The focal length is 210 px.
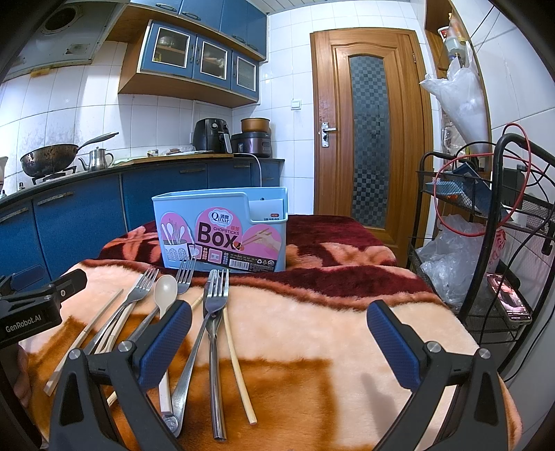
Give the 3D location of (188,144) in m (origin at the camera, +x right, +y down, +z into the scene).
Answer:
(-0.665, -0.714, 1.365)

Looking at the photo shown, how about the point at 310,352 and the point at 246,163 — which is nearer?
the point at 310,352

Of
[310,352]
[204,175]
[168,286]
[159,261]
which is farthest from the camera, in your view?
[204,175]

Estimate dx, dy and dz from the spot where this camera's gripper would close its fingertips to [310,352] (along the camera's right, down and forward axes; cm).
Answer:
(2.4, 5.0, 1.9)

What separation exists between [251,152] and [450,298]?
147.3cm

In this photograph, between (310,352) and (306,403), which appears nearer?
(306,403)

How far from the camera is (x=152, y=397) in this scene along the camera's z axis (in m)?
0.10

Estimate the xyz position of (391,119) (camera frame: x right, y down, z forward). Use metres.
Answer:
(0.756, -0.810, 1.100)

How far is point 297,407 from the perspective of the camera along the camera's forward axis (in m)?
0.10

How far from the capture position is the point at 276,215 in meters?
0.31

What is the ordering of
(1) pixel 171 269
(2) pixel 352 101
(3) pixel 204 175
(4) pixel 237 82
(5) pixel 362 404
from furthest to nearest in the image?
(4) pixel 237 82 > (2) pixel 352 101 > (3) pixel 204 175 > (1) pixel 171 269 > (5) pixel 362 404

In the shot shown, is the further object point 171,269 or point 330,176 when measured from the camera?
point 330,176

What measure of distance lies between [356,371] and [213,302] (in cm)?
14.4

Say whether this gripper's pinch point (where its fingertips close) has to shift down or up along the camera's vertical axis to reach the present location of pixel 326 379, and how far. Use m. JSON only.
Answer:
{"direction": "down", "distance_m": 0.059}

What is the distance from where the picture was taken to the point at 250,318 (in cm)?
18.8

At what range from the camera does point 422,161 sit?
486 mm

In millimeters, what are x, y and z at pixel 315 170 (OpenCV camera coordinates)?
(271, -511, 1459)

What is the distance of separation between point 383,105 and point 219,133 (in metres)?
1.11

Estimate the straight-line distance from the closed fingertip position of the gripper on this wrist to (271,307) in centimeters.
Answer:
8.2

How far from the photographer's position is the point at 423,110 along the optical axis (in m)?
0.97

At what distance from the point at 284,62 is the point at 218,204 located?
177.2cm

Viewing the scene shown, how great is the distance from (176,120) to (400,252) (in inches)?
73.06

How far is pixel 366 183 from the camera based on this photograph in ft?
4.35

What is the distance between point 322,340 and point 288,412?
72 millimetres

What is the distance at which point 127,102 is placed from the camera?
0.85 meters

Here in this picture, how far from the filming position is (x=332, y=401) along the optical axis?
0.10 meters

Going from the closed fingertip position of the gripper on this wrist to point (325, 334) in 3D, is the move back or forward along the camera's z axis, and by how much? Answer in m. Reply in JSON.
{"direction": "forward", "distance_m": 0.036}
